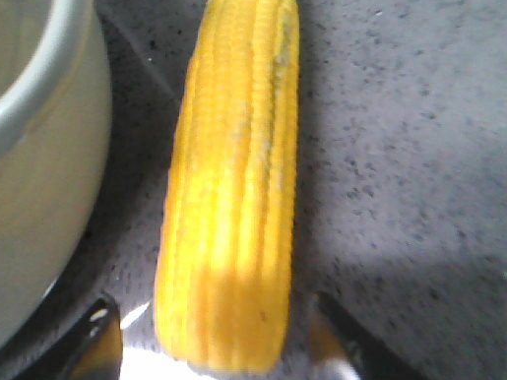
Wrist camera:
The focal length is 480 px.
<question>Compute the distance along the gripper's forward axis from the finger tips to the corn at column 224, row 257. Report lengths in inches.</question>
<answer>About 1.7 inches.</answer>
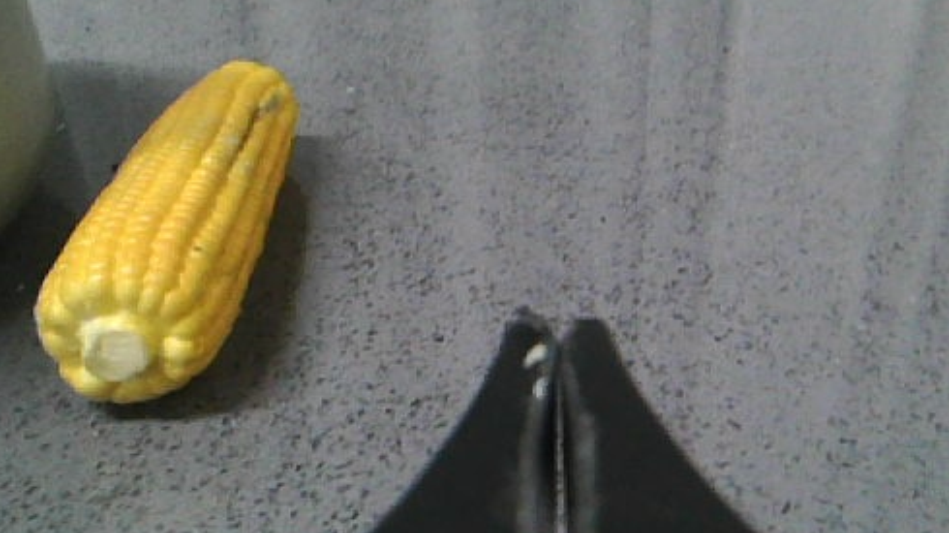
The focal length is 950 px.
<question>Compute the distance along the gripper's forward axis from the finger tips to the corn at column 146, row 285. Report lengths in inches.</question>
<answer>About 4.4 inches.</answer>
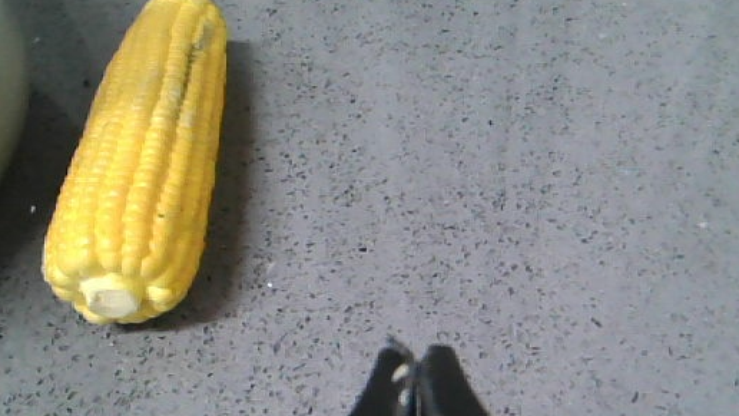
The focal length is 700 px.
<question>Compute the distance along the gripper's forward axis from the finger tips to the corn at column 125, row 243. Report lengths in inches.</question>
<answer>About 4.1 inches.</answer>
